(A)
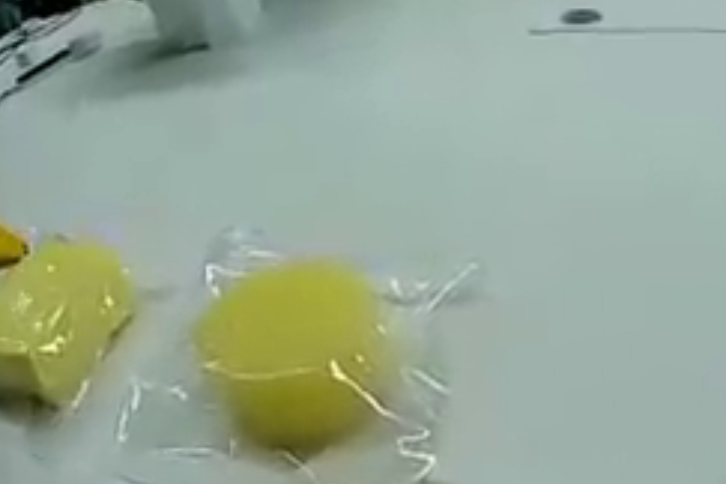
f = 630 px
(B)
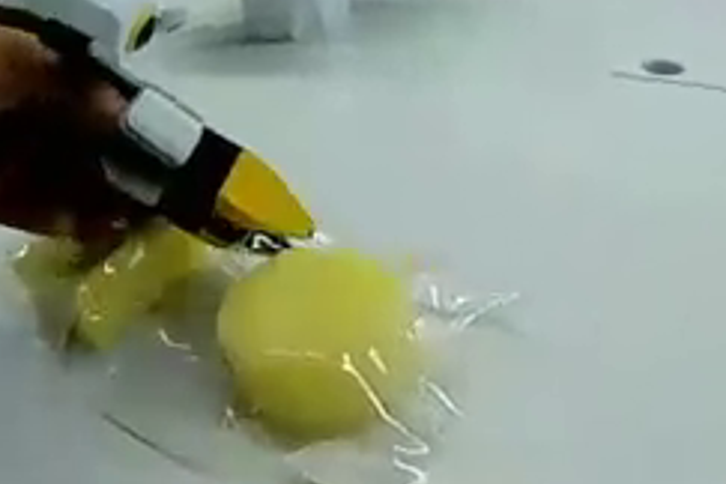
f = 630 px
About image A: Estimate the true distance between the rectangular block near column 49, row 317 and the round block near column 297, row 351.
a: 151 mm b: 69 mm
a
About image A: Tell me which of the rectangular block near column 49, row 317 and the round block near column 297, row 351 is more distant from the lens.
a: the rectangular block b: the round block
a
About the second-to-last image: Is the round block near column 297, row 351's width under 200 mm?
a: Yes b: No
a
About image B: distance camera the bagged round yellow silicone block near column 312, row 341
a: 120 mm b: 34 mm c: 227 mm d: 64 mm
c
